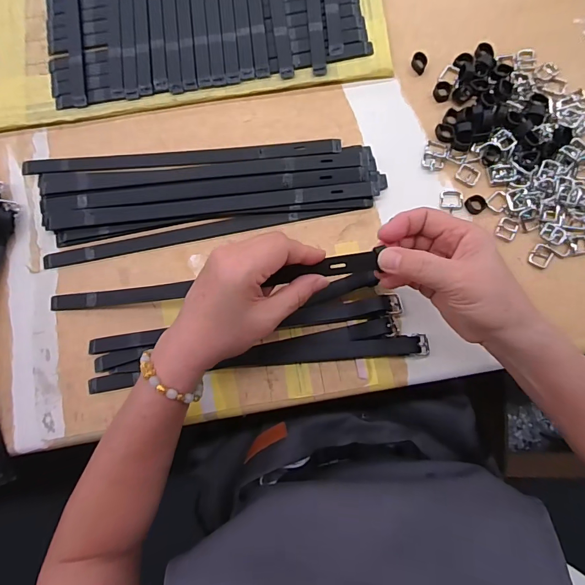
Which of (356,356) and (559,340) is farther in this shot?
(356,356)

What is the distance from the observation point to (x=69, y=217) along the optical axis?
41.6cm

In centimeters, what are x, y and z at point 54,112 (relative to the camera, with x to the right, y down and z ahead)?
(-26.6, -20.2, 43.8)

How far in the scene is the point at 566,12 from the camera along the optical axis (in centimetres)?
42.5

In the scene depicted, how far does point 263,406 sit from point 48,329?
9.44 inches

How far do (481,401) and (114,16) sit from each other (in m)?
0.89

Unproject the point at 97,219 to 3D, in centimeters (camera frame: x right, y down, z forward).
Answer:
(-20.5, -7.7, 41.3)

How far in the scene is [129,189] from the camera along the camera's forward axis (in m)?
0.42

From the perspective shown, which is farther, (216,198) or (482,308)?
(216,198)

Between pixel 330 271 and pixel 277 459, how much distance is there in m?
0.26

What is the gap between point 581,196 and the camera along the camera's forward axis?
0.39 m

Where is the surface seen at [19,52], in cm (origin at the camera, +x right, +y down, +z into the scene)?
(-31.6, -27.7, 45.2)

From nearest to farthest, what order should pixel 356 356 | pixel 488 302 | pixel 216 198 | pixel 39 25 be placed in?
pixel 488 302, pixel 356 356, pixel 216 198, pixel 39 25

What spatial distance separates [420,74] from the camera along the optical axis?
0.42m

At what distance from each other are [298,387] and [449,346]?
0.494ft

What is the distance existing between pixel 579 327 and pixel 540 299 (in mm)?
41

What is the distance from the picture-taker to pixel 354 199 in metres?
0.40

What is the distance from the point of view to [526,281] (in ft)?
1.27

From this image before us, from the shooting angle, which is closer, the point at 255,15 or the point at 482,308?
the point at 482,308

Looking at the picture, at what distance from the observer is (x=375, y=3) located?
1.408ft

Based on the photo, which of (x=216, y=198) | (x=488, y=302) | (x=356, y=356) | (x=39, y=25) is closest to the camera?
(x=488, y=302)

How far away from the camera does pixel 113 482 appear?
1.053 ft

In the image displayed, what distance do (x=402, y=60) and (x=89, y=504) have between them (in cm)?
52.1
